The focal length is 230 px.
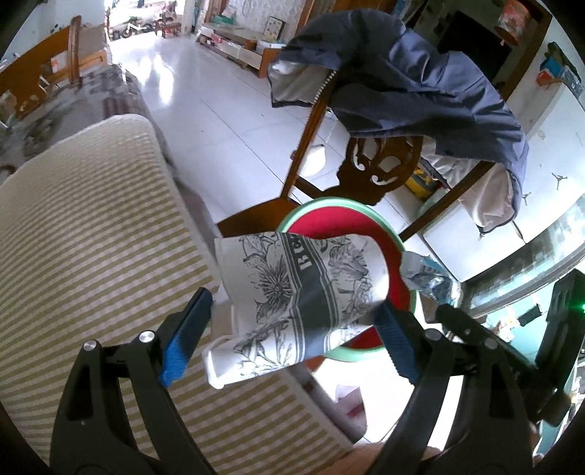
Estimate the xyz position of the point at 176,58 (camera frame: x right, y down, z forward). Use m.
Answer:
(-1.527, -2.291, 2.047)

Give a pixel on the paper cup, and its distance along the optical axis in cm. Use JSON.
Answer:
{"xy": [293, 303], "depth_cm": 8.8}

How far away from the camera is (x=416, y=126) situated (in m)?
0.349

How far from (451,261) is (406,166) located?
4.255 feet

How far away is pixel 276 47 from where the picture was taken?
70.60 inches

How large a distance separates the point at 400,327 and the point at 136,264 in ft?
0.628

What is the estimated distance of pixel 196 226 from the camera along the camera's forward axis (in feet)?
0.614

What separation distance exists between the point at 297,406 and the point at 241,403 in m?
0.041

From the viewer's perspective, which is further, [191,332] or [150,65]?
[150,65]

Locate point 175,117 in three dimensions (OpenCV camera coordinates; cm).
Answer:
(-87.1, -84.5, 138.2)

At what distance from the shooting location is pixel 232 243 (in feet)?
0.334

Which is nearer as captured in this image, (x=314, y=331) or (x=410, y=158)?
(x=314, y=331)

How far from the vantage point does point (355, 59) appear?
0.341 m

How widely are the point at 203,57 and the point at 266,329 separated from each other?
10.903ft

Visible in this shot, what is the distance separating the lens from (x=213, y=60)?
213.4 centimetres

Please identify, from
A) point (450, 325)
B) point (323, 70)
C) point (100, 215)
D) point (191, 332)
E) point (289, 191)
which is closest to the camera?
point (191, 332)

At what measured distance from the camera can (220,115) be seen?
4.912 feet

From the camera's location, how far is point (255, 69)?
81.49 inches
